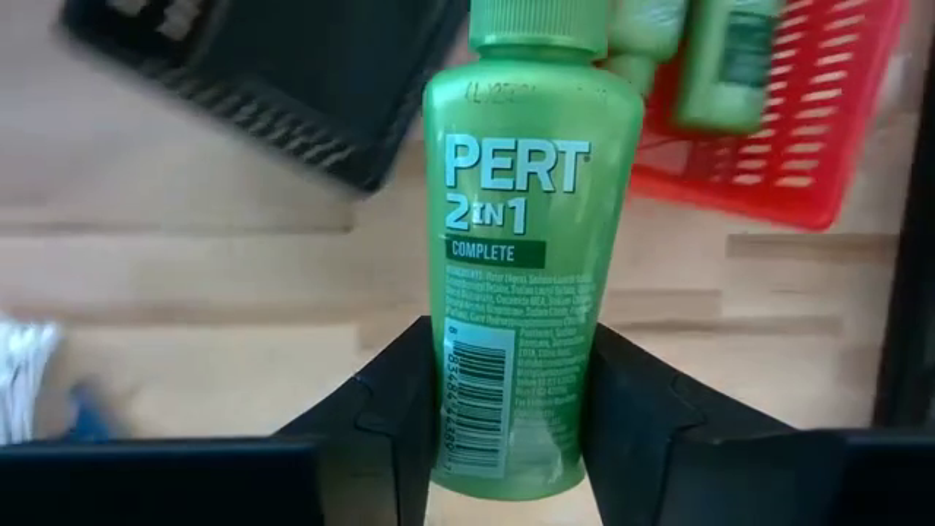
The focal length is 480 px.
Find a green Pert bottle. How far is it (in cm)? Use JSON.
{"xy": [528, 250], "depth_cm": 7.3}
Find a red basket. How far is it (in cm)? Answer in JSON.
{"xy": [818, 132], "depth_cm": 18.7}
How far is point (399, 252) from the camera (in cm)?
22.4
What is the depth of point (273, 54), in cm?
20.3
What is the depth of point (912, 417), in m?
0.243
